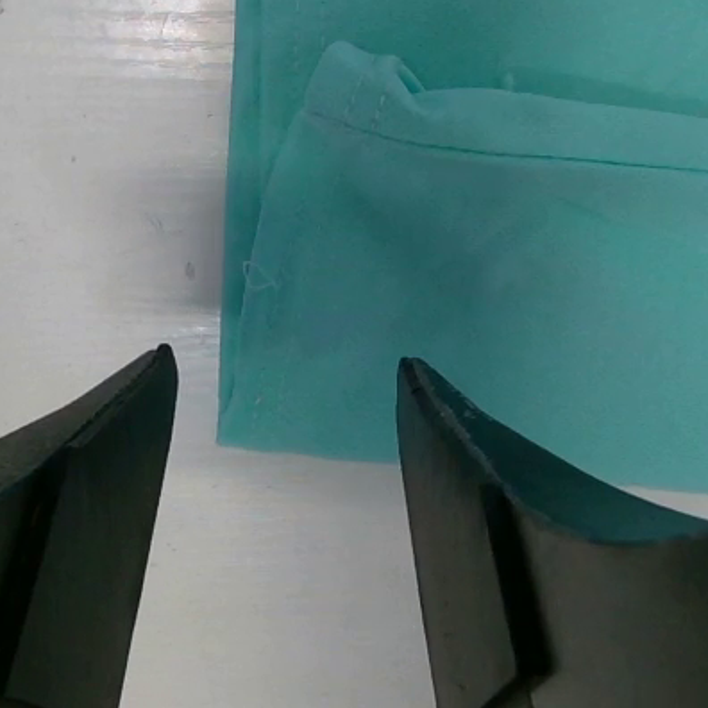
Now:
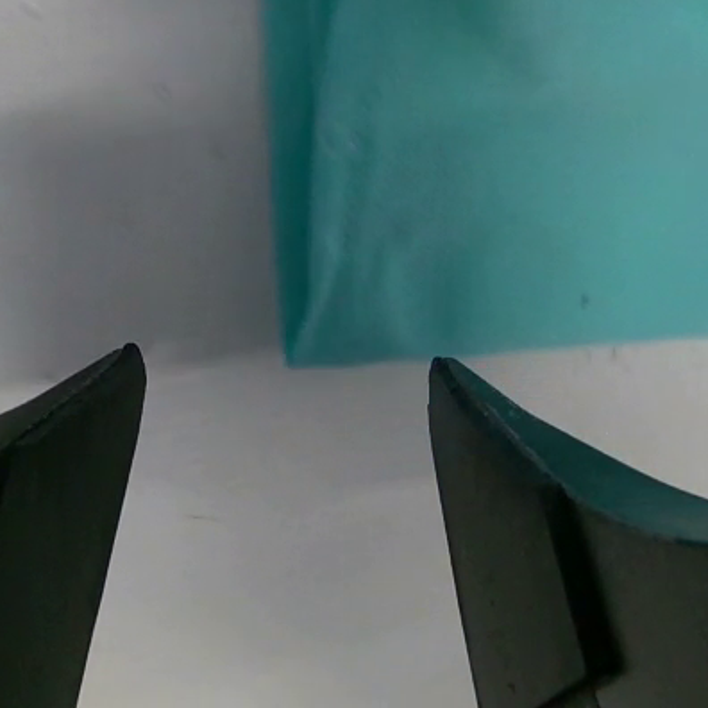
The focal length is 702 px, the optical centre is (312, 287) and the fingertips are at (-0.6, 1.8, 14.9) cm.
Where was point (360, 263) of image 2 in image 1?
[273, 373]
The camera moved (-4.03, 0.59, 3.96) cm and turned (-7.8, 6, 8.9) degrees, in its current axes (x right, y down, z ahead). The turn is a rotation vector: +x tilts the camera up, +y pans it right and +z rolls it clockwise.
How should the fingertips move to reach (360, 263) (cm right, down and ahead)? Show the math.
Same point in image 1: (273, 373)
Lens distortion: small
Without the rotation = (273, 373) rotated by (7.8, -6, -8.9) degrees = (206, 288)
Shift in x = 206 − 360 = -154 px
Pixels from centre = 206 − 312 = -106 px
Depth = (focal length × move right − pixels from centre × move ahead) ÷ shift = (702 × (-4.03) − (-106) × 3.96) ÷ (-154) = (-2829.06 − (-419.76)) ÷ (-154) = -2409.3 ÷ (-154) = 15.6 cm
Right of the camera = (x − centre x) × depth ÷ focal length = (360 − 312) × 15.6 ÷ 702 = 1.1 cm
Down from the camera = (y − centre y) × depth ÷ focal length = (263 − 287) × 15.6 ÷ 702 = -0.5 cm
Offset = (right, down, depth) − fingertips = (1.1, -0.5, 15.6) − (-0.6, 1.8, 14.9) = (1.7, -2.3, 0.7) cm
Is that point where the fingertips would close? no
